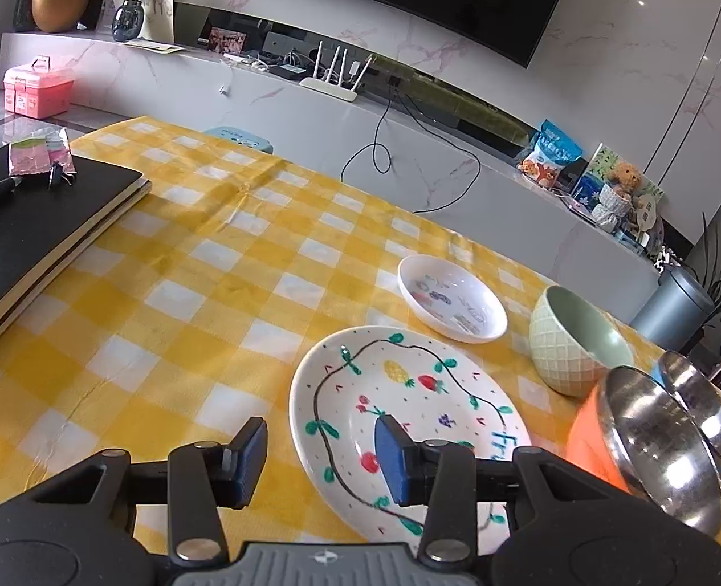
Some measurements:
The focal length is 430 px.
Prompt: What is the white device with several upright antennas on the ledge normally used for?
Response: It is normally used to provide a wireless network connection.

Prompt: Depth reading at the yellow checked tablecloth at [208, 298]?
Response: ~255mm

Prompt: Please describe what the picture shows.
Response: The picture shows a robotic gripper above a table with a checked covering, on which there are a decorated plate, a small dish and several bowls, with a marble-patterned wall and a cluttered ledge in the background.

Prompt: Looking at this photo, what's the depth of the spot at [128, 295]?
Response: ~229mm

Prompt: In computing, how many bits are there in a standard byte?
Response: Eight bits

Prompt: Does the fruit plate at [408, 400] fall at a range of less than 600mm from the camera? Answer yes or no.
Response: Yes

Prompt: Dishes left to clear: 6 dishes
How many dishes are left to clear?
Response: 6 dishes

